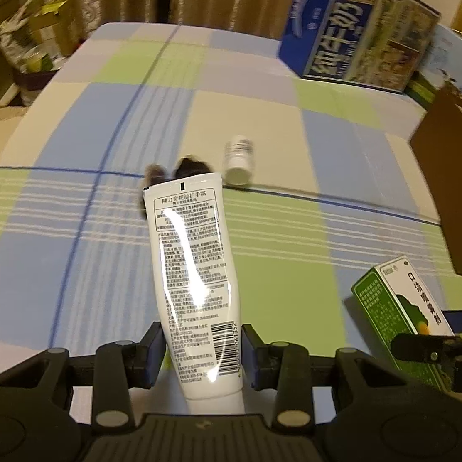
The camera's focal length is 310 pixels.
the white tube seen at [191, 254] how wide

1.6 inches.

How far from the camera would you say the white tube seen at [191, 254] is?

6.1 inches.

